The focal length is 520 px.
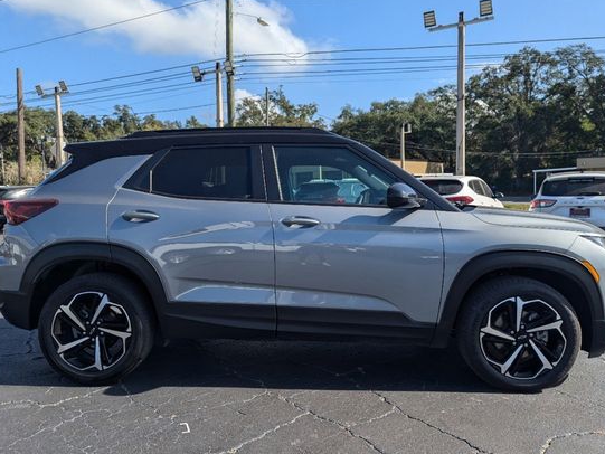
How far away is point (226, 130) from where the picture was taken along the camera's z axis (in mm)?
3996

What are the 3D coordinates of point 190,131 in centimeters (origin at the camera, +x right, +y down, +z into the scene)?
(-86, -74, 396)

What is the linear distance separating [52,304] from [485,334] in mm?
3086

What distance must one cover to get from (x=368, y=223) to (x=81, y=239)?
2050 millimetres

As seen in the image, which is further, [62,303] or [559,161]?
[559,161]

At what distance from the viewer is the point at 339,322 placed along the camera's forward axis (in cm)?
359

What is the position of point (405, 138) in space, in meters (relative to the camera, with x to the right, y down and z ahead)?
(13.76, -11.90, 69.27)

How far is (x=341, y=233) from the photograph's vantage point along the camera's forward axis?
354 centimetres

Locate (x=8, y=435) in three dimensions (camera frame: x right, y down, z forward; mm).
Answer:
(-1740, 1234, 3048)

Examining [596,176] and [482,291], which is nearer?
[482,291]

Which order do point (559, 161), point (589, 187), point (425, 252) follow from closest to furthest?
1. point (425, 252)
2. point (589, 187)
3. point (559, 161)

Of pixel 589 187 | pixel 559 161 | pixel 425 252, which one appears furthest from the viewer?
pixel 559 161

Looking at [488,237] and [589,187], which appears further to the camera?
[589,187]

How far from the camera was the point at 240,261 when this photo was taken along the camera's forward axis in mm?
3575

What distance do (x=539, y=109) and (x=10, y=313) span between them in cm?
6559

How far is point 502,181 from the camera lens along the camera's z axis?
204ft

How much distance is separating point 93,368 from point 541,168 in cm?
6413

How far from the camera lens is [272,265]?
356 cm

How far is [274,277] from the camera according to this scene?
3.58 metres

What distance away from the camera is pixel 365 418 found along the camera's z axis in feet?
10.8

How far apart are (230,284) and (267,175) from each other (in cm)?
83

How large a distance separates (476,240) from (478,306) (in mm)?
456

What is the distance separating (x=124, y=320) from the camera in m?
3.72
